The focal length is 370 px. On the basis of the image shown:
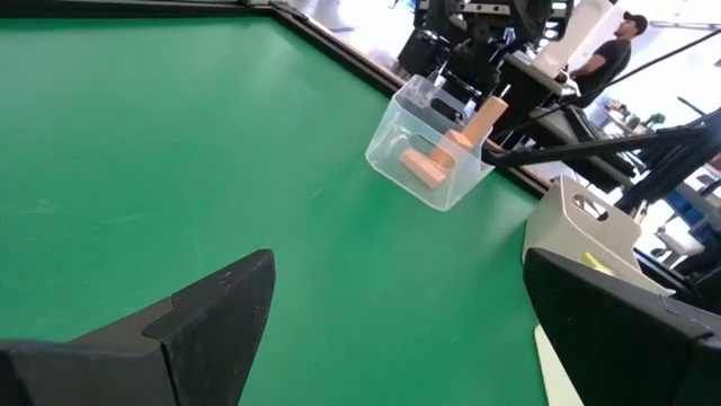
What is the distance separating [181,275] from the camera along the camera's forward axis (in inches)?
8.60

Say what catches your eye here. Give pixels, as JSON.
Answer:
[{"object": "person", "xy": [615, 50]}]

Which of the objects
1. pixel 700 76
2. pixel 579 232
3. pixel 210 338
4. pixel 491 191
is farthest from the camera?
pixel 700 76

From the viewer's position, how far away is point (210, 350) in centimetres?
7.3

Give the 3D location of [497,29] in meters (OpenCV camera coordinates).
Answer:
(0.166, -0.219, 0.448)

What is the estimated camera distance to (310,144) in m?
0.405

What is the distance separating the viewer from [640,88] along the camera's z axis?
14.197 ft

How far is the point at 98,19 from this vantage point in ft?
1.236

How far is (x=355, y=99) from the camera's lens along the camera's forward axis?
568mm

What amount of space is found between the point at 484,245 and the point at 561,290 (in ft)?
1.191

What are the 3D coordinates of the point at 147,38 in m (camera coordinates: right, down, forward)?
(-0.237, -0.184, 0.396)

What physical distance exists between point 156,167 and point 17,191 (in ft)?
0.262

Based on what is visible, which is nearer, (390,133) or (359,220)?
(359,220)

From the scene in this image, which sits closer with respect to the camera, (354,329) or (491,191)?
(354,329)

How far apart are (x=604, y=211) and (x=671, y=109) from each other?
16.599ft

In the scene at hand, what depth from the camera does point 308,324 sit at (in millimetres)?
238

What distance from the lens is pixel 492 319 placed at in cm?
33.9

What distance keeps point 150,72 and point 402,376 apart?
1.171ft
